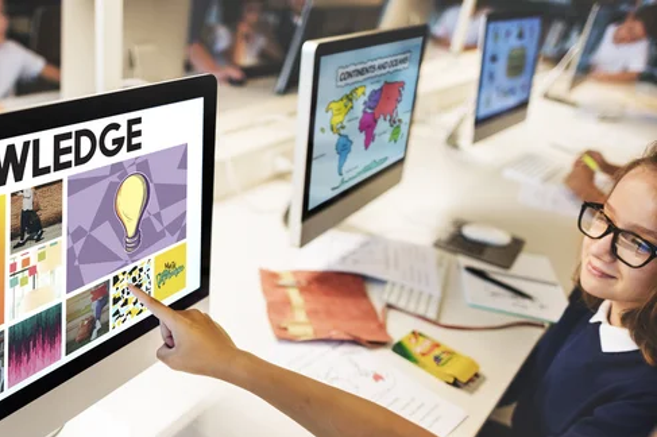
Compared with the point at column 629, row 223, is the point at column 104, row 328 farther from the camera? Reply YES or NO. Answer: NO
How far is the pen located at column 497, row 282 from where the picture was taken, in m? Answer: 1.71
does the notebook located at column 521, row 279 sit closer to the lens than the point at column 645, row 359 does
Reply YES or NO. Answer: NO
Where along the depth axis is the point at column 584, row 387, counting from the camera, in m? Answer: 1.47
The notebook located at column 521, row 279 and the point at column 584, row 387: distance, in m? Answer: 0.31
